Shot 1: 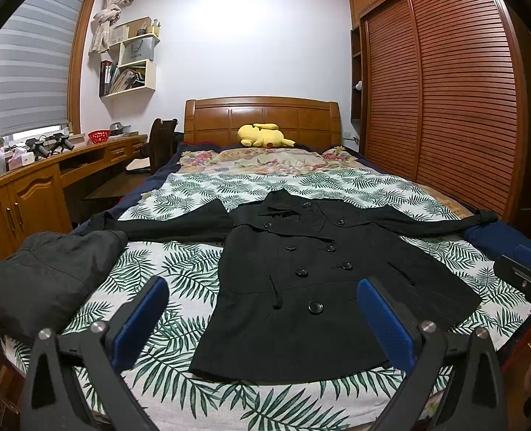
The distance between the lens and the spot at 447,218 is 0.605 m.
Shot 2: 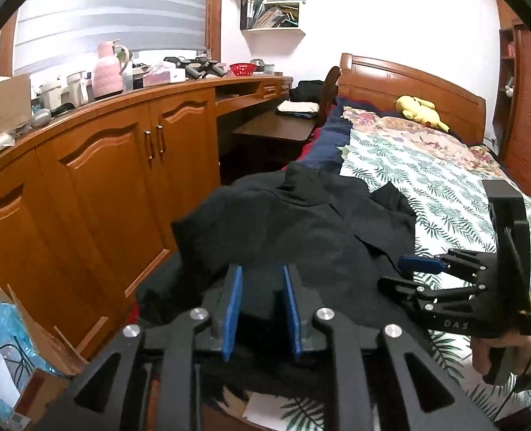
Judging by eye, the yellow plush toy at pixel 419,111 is 1.283 m from the camera.
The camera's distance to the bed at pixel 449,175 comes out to 0.704 m.
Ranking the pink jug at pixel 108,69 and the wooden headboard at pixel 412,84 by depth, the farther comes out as the wooden headboard.
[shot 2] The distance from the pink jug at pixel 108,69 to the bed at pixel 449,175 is 1.450 m.
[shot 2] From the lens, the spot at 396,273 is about 0.212 m away.
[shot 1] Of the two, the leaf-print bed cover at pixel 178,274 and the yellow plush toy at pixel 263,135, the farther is the yellow plush toy.
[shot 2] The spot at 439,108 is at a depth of 1.320 m.
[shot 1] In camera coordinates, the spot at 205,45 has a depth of 1.663 m.
